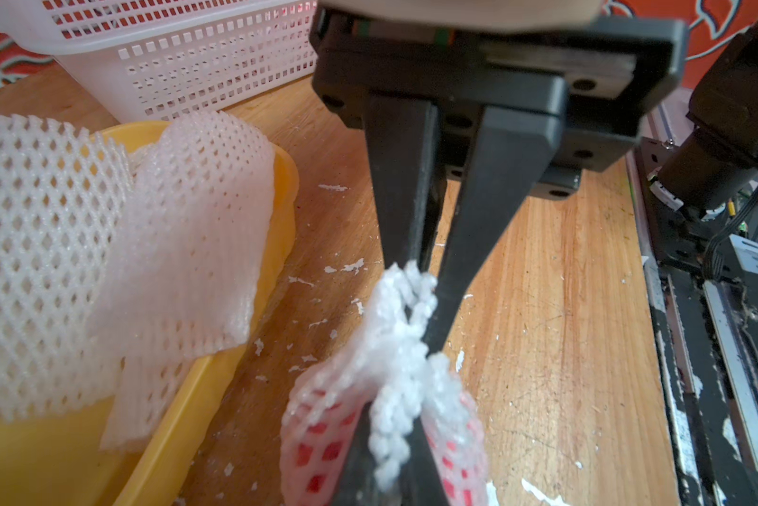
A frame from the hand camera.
Q1. How far are you from the yellow tray @ (26,474)? Measure from the fingertips. Report lengths in inches. Roughly is fine.
A1. 9

